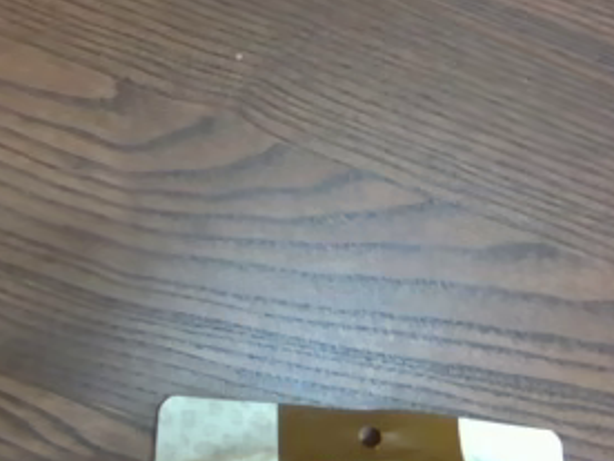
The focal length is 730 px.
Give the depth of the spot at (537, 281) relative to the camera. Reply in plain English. 0.305 meters or so.
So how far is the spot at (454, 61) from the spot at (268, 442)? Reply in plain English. Around 0.171 meters, point to point.
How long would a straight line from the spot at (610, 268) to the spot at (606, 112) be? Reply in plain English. About 0.065 meters, straight-line.
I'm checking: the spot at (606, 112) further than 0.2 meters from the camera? yes
